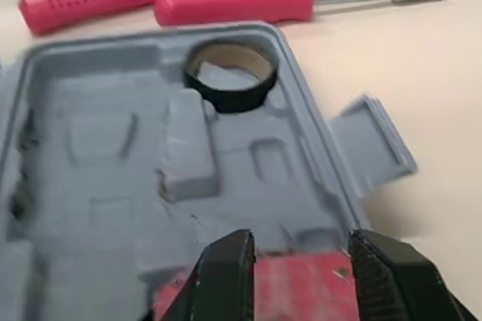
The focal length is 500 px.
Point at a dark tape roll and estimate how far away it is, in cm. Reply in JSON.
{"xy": [228, 55], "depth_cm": 24.0}
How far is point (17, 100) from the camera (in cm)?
21.5
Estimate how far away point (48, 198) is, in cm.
18.5
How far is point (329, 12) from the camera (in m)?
0.310
